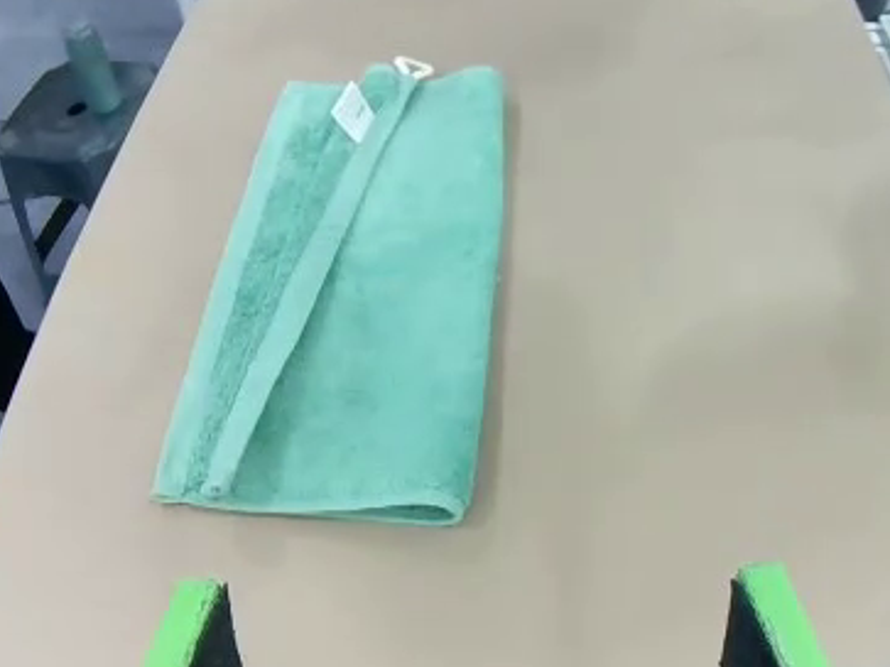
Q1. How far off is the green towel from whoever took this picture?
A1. 50.0 centimeters.

